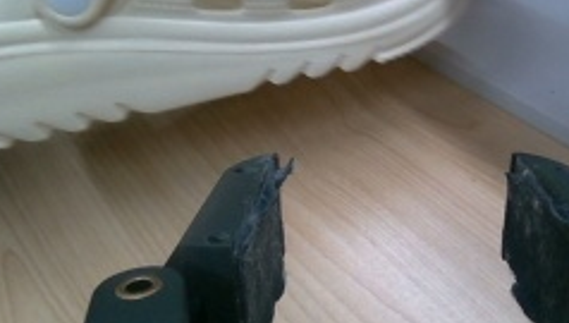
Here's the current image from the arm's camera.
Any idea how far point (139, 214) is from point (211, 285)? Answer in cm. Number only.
21.8
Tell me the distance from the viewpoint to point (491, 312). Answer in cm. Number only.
20.2
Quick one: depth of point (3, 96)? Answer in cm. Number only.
22.7
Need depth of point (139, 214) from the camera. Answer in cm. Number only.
28.2
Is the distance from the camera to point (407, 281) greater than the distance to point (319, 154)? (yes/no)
No
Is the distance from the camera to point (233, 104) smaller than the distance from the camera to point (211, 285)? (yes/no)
No
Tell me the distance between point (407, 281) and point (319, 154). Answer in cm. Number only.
8.6
